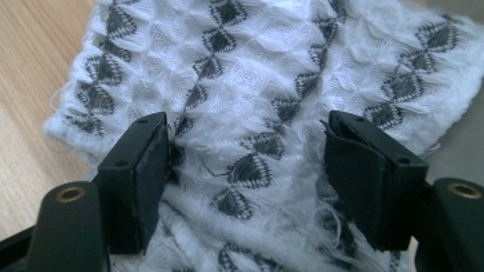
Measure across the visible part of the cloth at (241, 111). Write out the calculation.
Actual size ≈ 12.8 cm
Edges: (55, 111), (464, 111)
Size in pixels = 464 - 55 = 409 px
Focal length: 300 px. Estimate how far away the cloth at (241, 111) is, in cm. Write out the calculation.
Depth = focal length · actual size / size in pixels = 300 · 12.8 / 409 = 9.4 cm
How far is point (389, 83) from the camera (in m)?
0.099
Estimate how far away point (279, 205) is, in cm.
8.2
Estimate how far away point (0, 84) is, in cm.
10.9
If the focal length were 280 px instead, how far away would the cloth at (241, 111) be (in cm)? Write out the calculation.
Depth = focal length · actual size / size in pixels = 280 · 12.8 / 409 = 8.8 cm
